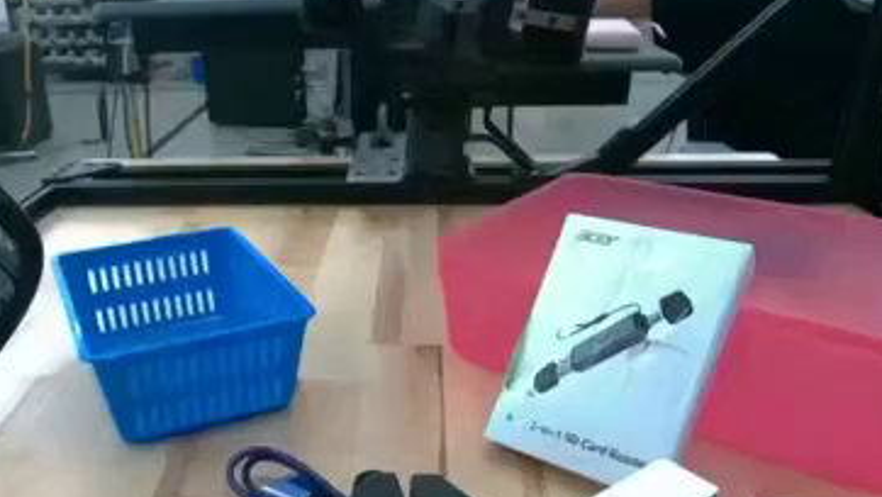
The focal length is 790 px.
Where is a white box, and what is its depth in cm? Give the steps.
Location: (644, 286)
Opposite edges: (533, 309), (708, 377)
Span in pixels = sqrt((708 - 533)**2 + (377 - 309)**2) = 188 px
Real span ~ 8.0 cm
Depth = focal length * real span / span in pixels = 790 * 8.0 / 188 = 33.6 cm
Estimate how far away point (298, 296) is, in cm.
41.1
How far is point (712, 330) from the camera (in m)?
0.308
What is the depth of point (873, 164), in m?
0.672
